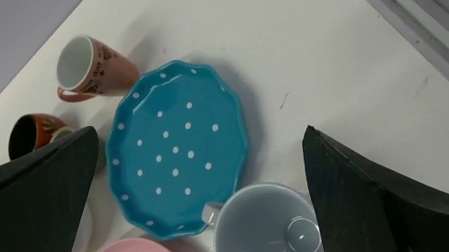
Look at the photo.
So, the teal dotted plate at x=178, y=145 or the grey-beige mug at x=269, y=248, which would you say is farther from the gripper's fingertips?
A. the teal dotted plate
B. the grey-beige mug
A. the teal dotted plate
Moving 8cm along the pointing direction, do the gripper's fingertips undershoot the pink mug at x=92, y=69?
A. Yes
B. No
A. Yes
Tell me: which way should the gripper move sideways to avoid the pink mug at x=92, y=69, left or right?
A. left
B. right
B. right
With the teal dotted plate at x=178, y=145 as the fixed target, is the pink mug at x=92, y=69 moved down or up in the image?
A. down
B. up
A. down
